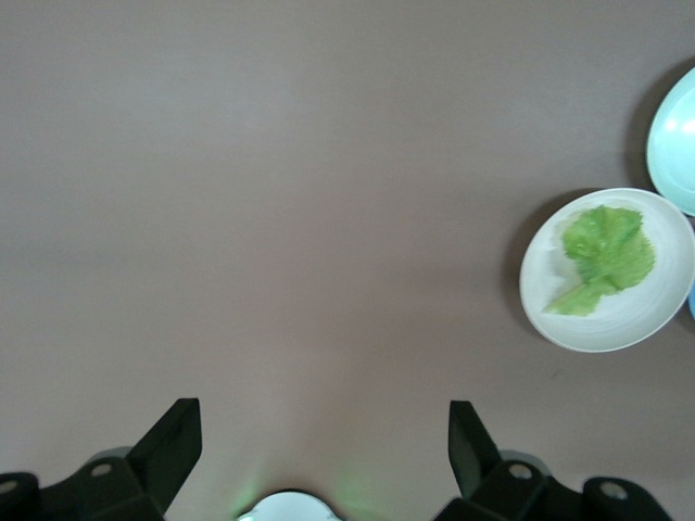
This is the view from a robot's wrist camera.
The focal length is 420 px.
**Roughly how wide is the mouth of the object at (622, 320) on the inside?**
21.0cm

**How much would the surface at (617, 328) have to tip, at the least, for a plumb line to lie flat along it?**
72 degrees

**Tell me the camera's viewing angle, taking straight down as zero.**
15 degrees

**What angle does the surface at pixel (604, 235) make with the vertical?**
81 degrees

